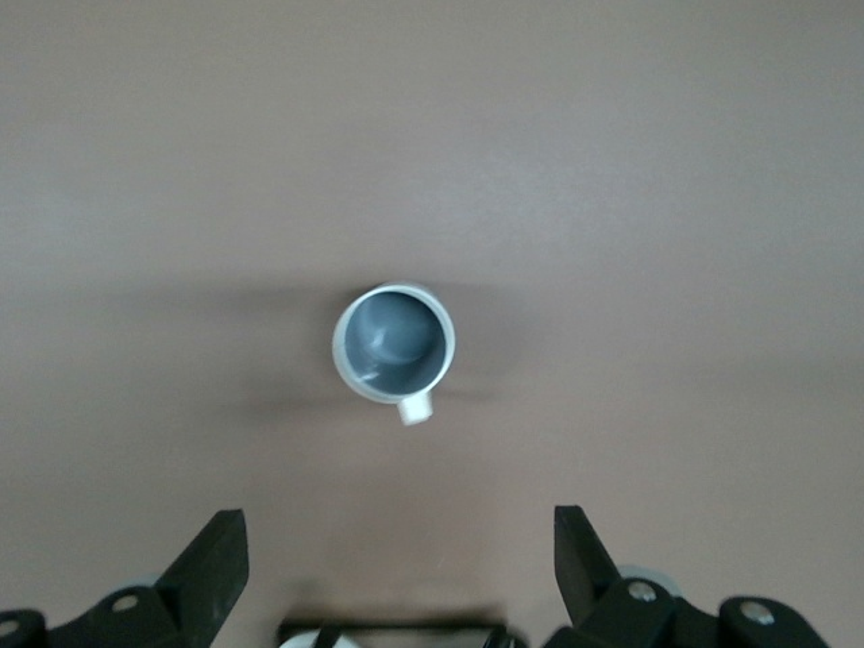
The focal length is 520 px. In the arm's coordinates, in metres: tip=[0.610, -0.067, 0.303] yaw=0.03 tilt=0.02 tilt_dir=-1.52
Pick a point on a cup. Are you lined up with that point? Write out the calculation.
Cup: at (394, 342)
Spot straight below the gripper: (419, 347)
Error right in the picture ≈ -0.021 m
Error up in the picture ≈ 0.005 m
Picture right, in the arm's axes = (cos(yaw), sin(yaw)) = (cos(0.03), sin(0.03)) = (1.000, 0.030)
Picture up, in the arm's axes = (-sin(yaw), cos(yaw)) = (-0.030, 1.000)
Move = error right · picture right + error up · picture up = -0.021 · (1.000, 0.030) + 0.005 · (-0.030, 1.000) = (-0.021, 0.004) m
Target = tip + move = (0.610, -0.067) + (-0.021, 0.004) = (0.589, -0.063) m
Distance to move = √((-0.021)² + 0.004²) = 0.021 m
Lined up (within 0.02 m)? 0.021 ≥ 0.02, so no
